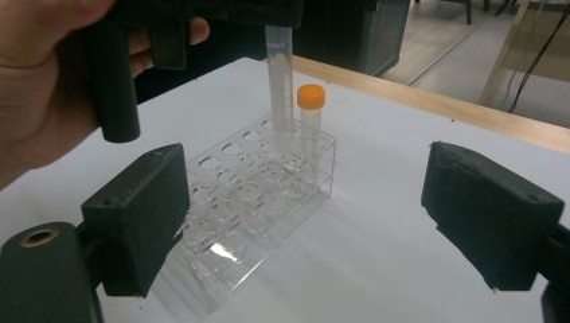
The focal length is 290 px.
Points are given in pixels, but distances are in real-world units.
how far apart point (120,31) and point (239,41)
About 1.238m

How far does the camera sit from point (441,213)?
About 0.091m

I'd like to know how much farther point (239,41) is than point (301,147) from where the camera is.
About 1.063m

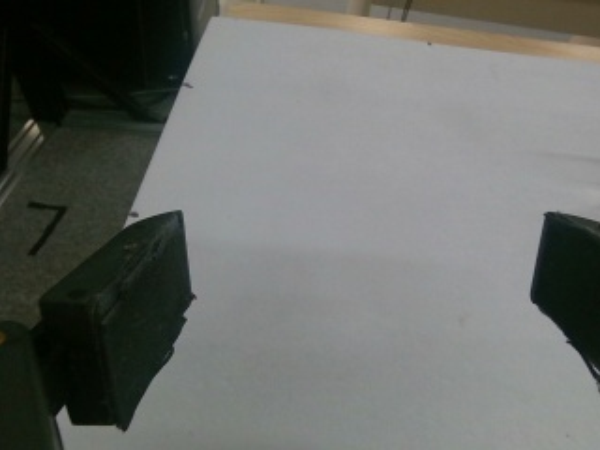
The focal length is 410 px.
how far apart point (254,280) and point (220,132)
About 0.112m

How far does the camera sit from point (278,263)?
About 0.187m

I'd like to know how much farther point (167,109) is than point (503,255) from where the camera is.
About 1.168m

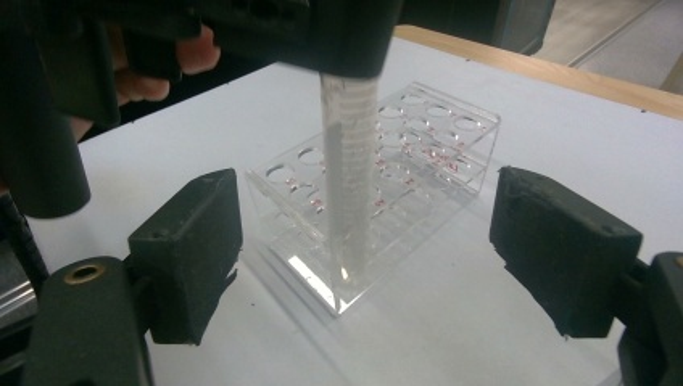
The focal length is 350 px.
how far apart point (521,108) and point (659,169)
About 0.130m

How far does the camera sit from point (448,114)?
About 0.243m

